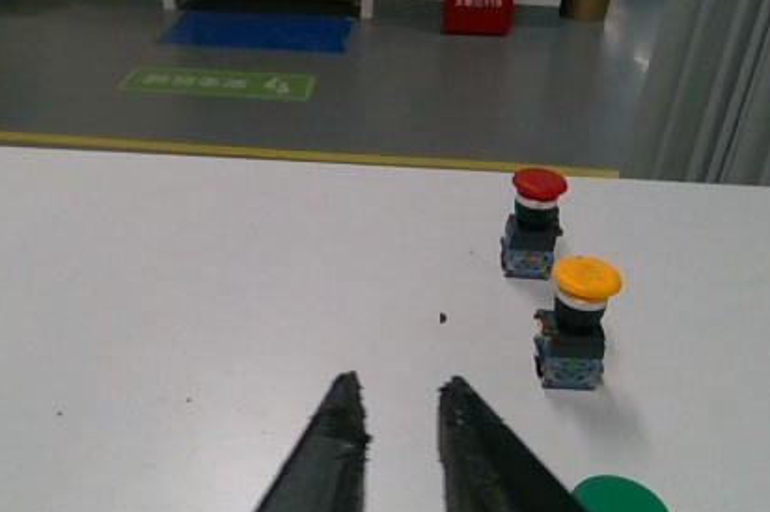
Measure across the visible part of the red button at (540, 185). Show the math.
Physical span ≈ 3.5 cm
Edge pixels: (515, 185), (567, 185)
Span in pixels = 567 - 515 = 52 px
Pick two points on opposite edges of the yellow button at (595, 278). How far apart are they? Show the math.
Physical span ≈ 3.6 cm
Edge pixels: (554, 278), (621, 278)
Span in pixels = 621 - 554 = 67 px
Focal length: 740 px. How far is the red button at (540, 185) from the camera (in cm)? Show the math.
Depth = focal length * physical span / span in pixels = 740 * 3.5 / 52 = 49.8 cm
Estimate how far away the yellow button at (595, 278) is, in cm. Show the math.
Depth = focal length * physical span / span in pixels = 740 * 3.6 / 67 = 39.8 cm
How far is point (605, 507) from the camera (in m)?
0.27
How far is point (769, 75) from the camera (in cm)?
118.7
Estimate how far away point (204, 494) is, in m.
0.37
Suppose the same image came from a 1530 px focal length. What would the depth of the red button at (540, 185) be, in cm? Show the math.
Depth = focal length * physical span / span in pixels = 1530 * 3.5 / 52 = 103.0 cm
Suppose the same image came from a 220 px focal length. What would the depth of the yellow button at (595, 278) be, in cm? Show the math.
Depth = focal length * physical span / span in pixels = 220 * 3.6 / 67 = 11.8 cm
